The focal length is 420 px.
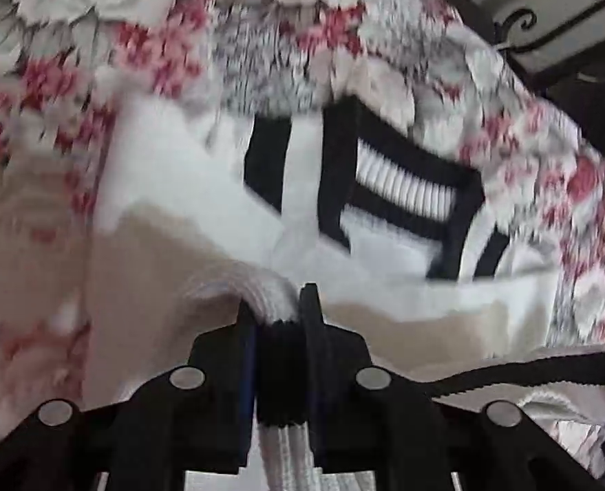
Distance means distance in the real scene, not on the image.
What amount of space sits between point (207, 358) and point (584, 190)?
43.6 centimetres

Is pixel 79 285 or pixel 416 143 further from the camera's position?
pixel 416 143

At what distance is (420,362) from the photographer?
0.280m

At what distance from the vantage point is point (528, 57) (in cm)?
60.2

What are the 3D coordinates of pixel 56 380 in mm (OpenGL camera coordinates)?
(-119, -70, -176)

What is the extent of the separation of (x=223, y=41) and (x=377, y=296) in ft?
0.598

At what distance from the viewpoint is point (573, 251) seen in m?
0.391

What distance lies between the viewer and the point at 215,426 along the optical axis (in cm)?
7.3

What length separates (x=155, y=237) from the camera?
0.197 meters

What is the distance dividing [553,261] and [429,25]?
25.7cm

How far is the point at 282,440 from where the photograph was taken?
10.8cm

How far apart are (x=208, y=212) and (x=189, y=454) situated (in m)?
0.160

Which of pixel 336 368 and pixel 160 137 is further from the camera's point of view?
pixel 160 137

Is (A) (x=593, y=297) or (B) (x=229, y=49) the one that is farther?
(A) (x=593, y=297)

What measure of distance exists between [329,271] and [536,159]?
231mm

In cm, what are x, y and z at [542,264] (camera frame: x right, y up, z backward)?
(23.0, -2.4, -36.0)

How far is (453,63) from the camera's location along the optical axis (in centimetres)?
29.3

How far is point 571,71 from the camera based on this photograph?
1.646 ft

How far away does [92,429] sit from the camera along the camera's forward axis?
0.070 meters

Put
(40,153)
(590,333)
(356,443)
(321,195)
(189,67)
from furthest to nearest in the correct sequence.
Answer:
1. (590,333)
2. (321,195)
3. (189,67)
4. (40,153)
5. (356,443)

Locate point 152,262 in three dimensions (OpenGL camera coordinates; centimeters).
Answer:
(-7.2, -0.9, -19.5)

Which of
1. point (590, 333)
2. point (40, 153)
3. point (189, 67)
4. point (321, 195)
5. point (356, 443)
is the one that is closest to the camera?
point (356, 443)
